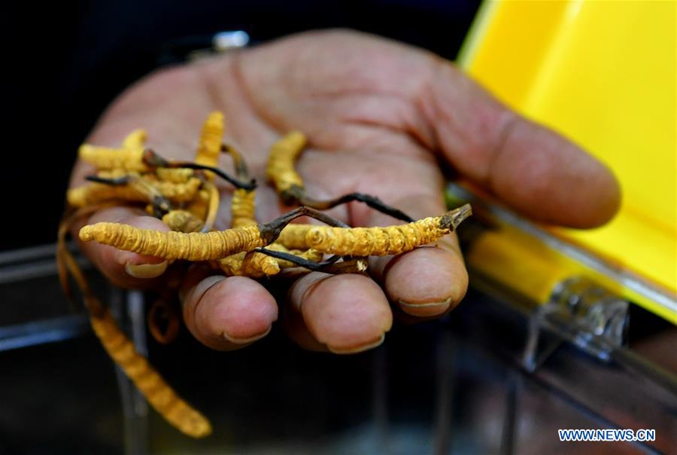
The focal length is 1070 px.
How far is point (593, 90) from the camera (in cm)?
27.9
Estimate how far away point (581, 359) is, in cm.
25.4
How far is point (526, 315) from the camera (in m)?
0.268
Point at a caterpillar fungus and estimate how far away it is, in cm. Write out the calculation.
Location: (195, 239)
Opposite edges: (82, 239), (341, 223)
Span in the image = sqrt((341 - 82)**2 + (239 - 223)**2) = 259 px
Actual span ~ 5.0 cm
Depth = focal length * actual span / span in the image = 1070 * 5.0 / 259 = 20.7 cm
